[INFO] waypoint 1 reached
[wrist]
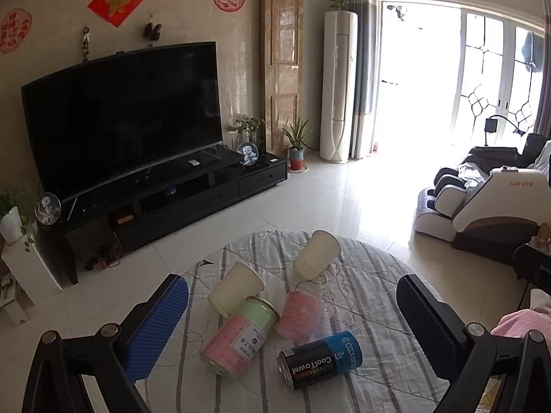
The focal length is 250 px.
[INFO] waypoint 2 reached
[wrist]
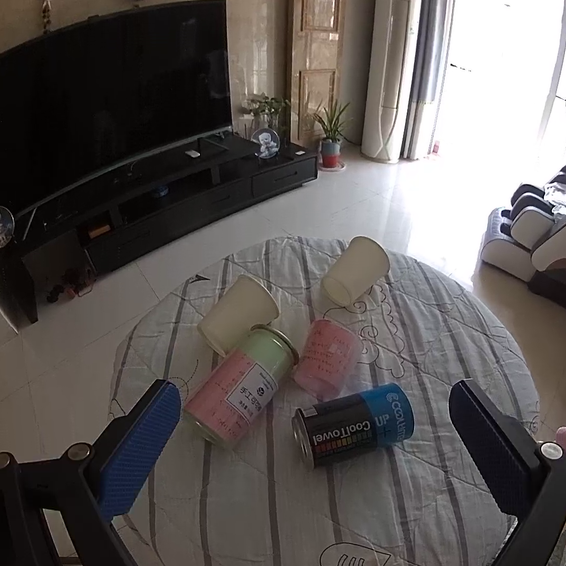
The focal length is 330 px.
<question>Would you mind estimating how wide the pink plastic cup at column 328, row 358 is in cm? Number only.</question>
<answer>6.1</answer>
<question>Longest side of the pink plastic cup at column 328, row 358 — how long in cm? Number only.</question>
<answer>8.8</answer>
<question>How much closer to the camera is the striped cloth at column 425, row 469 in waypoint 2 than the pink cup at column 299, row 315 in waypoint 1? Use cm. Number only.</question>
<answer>6.2</answer>
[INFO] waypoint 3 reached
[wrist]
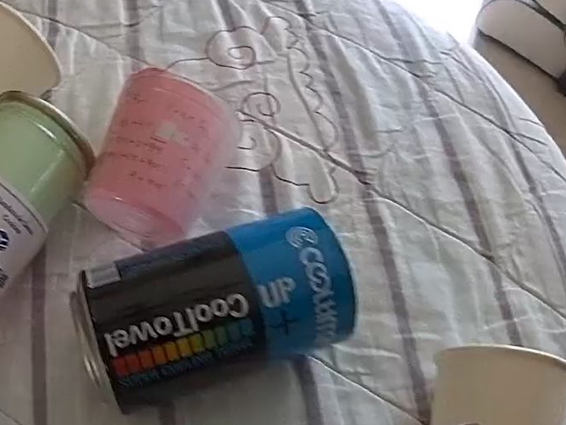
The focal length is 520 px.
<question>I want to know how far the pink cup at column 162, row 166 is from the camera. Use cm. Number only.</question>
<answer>23.2</answer>
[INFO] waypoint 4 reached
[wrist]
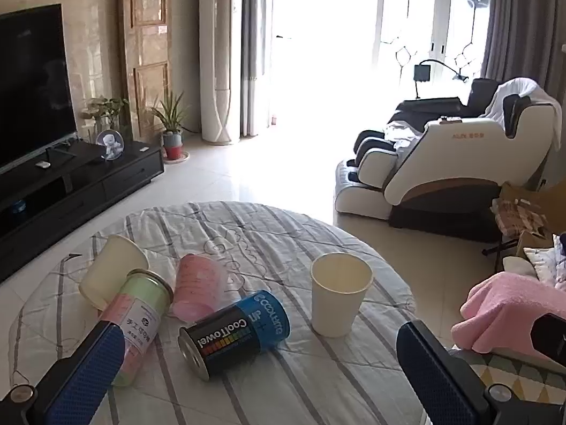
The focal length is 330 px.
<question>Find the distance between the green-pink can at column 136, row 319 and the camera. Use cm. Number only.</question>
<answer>33.0</answer>
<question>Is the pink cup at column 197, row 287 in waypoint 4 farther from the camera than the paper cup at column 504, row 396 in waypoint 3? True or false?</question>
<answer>true</answer>
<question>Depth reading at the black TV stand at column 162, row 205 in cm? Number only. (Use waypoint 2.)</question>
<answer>155.9</answer>
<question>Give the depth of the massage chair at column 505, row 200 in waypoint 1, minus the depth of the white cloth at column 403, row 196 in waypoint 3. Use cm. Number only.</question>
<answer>88.1</answer>
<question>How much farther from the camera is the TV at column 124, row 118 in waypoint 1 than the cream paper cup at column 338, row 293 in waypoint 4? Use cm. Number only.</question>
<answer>99.1</answer>
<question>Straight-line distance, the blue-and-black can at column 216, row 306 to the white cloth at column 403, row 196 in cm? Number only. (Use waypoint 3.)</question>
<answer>15.8</answer>
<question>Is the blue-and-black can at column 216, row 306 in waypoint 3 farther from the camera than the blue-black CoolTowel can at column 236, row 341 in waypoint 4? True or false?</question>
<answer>false</answer>
